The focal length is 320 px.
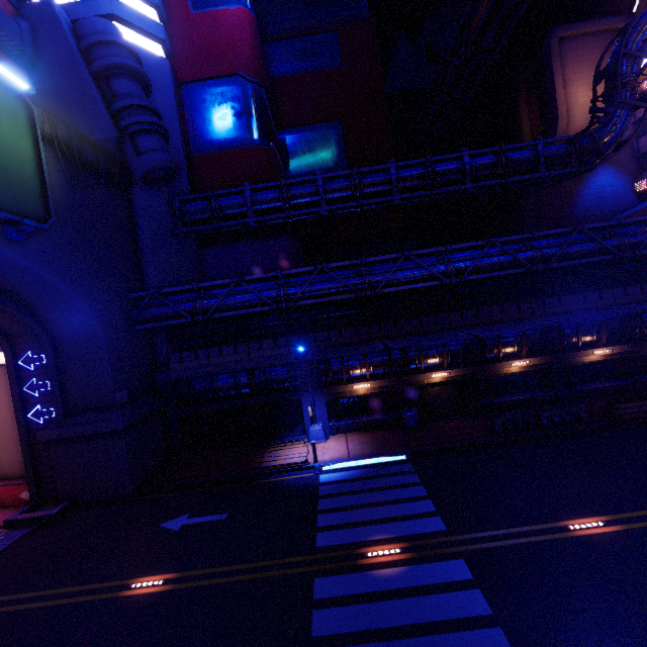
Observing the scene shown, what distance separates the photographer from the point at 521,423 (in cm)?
1716

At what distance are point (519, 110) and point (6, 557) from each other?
49.6 m

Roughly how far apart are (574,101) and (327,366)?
32.3 metres

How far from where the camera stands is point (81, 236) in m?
16.3

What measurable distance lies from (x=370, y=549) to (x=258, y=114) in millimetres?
27924

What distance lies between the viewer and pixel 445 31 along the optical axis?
3216 cm

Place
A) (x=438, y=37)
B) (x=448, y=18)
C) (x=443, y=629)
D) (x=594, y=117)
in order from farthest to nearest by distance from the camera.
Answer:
(x=438, y=37) → (x=448, y=18) → (x=594, y=117) → (x=443, y=629)

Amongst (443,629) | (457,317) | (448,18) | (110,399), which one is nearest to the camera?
(443,629)

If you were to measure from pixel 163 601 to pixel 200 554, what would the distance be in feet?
6.17

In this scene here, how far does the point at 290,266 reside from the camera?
24.0 metres

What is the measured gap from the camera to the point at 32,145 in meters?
13.4

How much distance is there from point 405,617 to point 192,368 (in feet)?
55.1

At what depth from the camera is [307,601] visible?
9148mm

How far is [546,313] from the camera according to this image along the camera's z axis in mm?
20188

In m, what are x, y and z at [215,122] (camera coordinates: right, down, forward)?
(-8.12, -15.13, 24.39)

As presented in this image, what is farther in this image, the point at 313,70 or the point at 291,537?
the point at 313,70

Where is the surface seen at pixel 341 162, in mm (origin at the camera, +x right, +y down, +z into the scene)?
(1752, -15966, 32031)

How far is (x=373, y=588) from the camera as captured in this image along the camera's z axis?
9227 mm

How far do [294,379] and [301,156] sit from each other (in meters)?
23.1

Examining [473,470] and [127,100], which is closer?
[473,470]

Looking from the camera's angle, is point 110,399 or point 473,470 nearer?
point 473,470

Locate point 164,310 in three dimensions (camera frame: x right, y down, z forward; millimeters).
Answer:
(-9444, -750, 19188)

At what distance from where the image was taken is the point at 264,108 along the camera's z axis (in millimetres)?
25094
